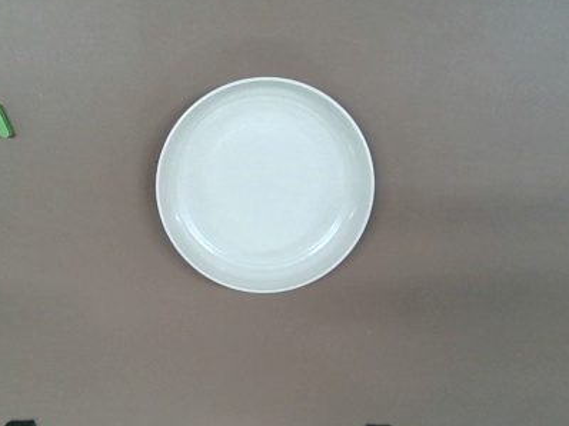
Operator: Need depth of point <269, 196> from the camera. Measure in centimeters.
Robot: 52.7 centimeters
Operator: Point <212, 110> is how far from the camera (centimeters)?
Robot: 49.8 centimeters
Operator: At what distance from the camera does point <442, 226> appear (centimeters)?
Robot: 55.1 centimeters
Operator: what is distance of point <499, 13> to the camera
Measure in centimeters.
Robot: 51.1 centimeters
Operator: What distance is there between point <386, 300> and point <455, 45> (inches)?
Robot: 9.8 inches
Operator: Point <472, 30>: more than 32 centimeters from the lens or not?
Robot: Yep
